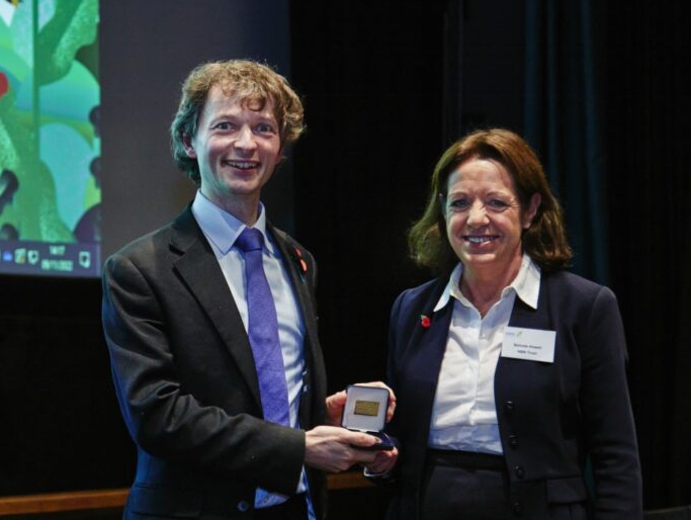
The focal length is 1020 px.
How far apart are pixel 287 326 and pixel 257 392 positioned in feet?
0.70

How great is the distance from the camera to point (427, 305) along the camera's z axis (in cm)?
275

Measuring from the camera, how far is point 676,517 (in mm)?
3054

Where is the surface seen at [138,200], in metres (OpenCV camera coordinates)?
(-0.84, -0.24, 4.16)

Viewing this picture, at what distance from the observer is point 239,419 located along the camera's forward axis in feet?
7.28

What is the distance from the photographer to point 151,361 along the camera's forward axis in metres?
2.20

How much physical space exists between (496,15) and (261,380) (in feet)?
9.77

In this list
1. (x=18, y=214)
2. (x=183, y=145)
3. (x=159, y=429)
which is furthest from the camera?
(x=18, y=214)

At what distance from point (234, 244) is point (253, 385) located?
373mm

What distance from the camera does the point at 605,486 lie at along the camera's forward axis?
8.04ft

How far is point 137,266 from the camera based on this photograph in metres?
2.29

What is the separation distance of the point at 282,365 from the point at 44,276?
1.83 m

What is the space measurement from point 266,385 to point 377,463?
15.9 inches

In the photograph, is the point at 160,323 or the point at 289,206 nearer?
the point at 160,323

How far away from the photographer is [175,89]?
4.25 m

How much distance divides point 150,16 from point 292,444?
2534 mm

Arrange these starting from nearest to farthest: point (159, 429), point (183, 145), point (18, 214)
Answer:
point (159, 429) < point (183, 145) < point (18, 214)

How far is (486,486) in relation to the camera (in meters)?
2.44

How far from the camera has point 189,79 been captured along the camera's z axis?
2551 mm

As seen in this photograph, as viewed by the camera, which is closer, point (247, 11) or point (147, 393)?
point (147, 393)

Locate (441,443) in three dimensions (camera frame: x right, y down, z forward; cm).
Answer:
(24, 45, 252)

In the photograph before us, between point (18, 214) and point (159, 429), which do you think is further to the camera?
point (18, 214)

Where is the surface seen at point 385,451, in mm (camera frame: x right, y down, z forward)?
(99, 467, 2494)
